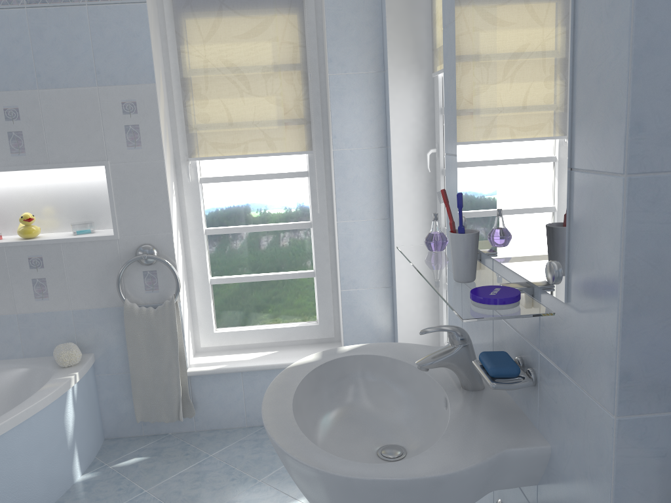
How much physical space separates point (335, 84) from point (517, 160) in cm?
166

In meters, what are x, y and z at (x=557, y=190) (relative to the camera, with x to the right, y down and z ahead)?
(0.35, -0.10, 0.92)

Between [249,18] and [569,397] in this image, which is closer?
[569,397]

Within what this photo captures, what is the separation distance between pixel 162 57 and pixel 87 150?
0.56 meters

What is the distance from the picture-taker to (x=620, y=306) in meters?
0.77

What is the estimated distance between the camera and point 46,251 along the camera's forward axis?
2.66m

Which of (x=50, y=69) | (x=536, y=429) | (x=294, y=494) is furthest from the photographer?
(x=50, y=69)

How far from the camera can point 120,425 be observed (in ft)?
9.35

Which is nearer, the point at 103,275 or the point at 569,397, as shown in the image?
the point at 569,397

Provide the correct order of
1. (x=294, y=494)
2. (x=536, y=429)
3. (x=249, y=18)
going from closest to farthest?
(x=536, y=429), (x=294, y=494), (x=249, y=18)

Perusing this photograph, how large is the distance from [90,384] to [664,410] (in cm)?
252

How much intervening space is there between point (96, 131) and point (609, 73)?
2.32 m

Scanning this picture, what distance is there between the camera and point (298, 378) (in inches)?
54.7

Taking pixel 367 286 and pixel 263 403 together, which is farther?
pixel 367 286

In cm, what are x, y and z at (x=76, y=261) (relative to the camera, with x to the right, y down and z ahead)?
(-119, 5, 268)

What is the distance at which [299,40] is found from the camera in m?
2.72

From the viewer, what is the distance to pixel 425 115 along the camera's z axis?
8.38 feet

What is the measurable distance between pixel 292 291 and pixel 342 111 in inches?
37.1

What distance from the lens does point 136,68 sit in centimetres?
253

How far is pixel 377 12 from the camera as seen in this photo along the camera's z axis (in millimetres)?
2554

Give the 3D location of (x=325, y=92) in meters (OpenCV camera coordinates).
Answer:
(-0.05, -0.77, 2.81)

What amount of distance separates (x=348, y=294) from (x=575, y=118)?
2.00 metres

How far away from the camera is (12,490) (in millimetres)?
2161
